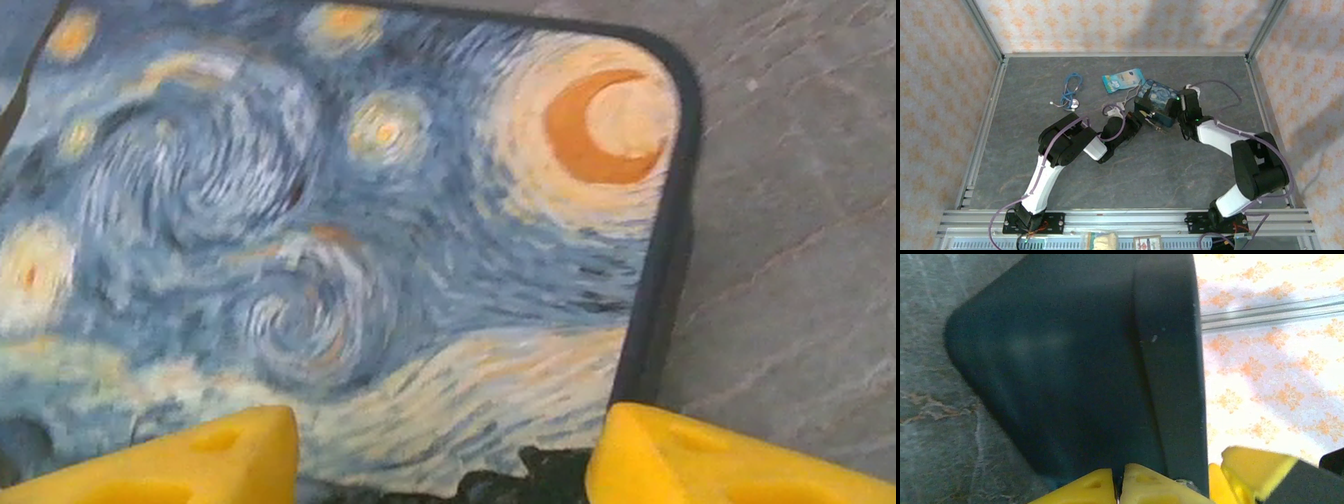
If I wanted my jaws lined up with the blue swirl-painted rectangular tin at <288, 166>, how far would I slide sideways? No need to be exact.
left 30 millimetres
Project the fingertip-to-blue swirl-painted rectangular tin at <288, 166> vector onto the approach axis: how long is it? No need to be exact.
47 millimetres
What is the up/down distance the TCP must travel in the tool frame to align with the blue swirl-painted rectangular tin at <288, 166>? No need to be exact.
up 19 millimetres
